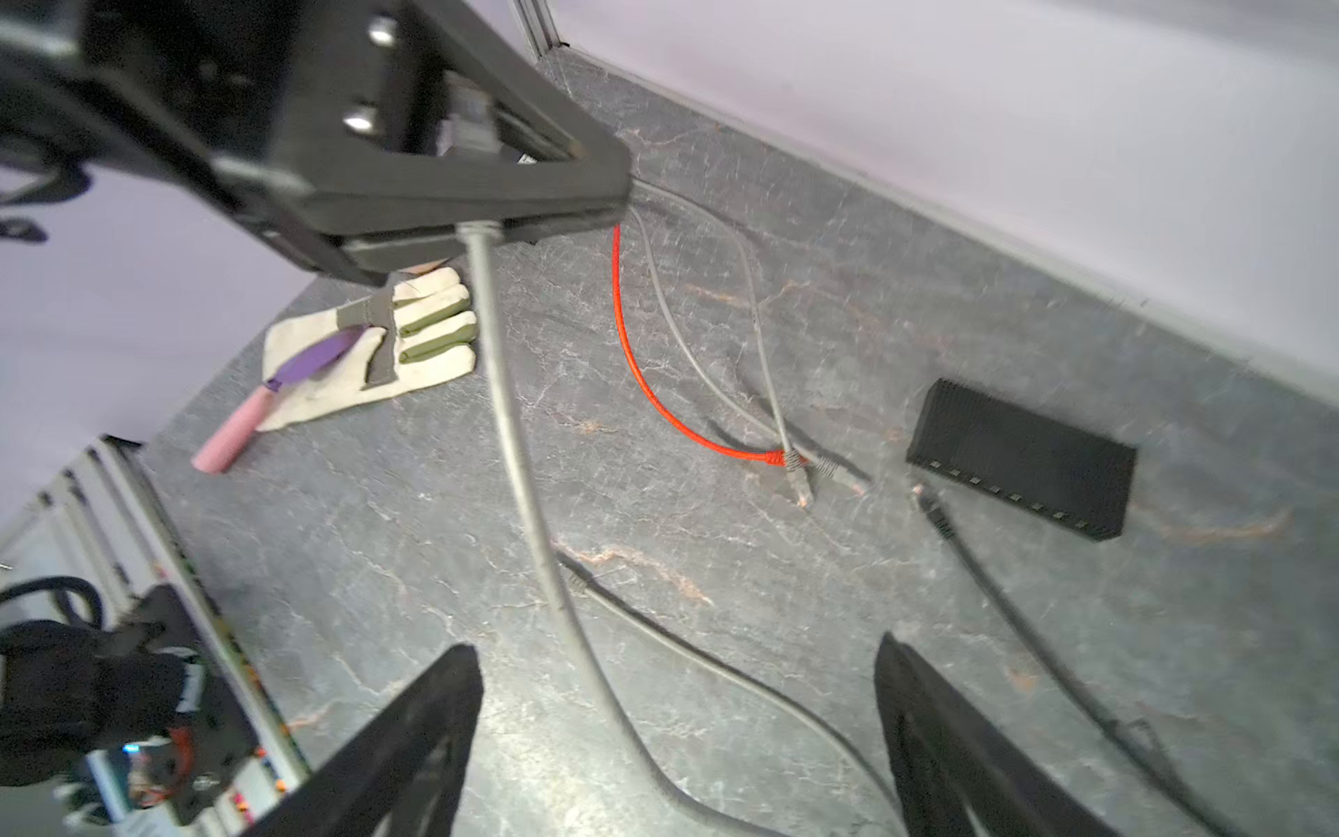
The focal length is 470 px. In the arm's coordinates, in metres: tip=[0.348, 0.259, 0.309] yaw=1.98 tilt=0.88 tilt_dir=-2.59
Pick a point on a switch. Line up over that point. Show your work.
Switch: at (1021, 463)
Where the gripper would land: (735, 631)
Offset right in the image ≈ 0.220 m
Offset up in the image ≈ 0.107 m
Image right, in the arm's axes = (cos(yaw), sin(yaw)) = (cos(1.98), sin(1.98)) = (-0.398, 0.917)
Image up, in the arm's axes = (-sin(yaw), cos(yaw)) = (-0.917, -0.398)
Move = offset right × image right + offset up × image up = 0.220 × (-0.398, 0.917) + 0.107 × (-0.917, -0.398) = (-0.186, 0.159) m
Goal = tip + move = (0.348, 0.259) + (-0.186, 0.159) = (0.162, 0.418) m
Length of the move = √((-0.186)² + 0.159²) = 0.245 m
Lined up already (within 0.02 m)? 0.245 ≥ 0.02, so no
